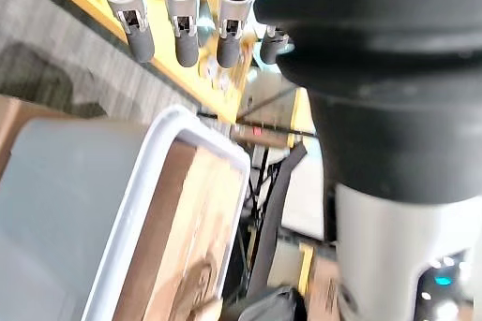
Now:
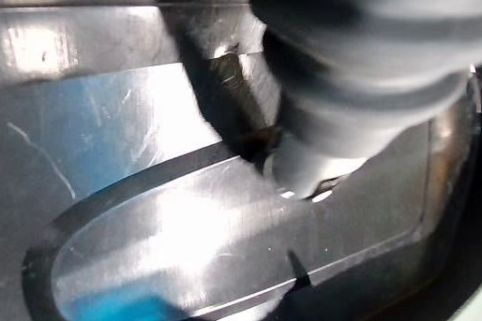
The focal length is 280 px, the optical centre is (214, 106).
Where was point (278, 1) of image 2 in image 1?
on the gripper
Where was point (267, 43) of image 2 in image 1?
on the gripper
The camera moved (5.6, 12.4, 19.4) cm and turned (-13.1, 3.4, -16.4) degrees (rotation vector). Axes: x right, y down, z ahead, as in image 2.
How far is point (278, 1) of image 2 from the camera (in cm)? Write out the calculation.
Same point in image 1: it moves with the camera, so can't triangulate
Depth ≈ 6.0 cm
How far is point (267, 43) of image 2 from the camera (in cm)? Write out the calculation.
Same point in image 1: it moves with the camera, so can't triangulate
Depth ≈ 7.3 cm
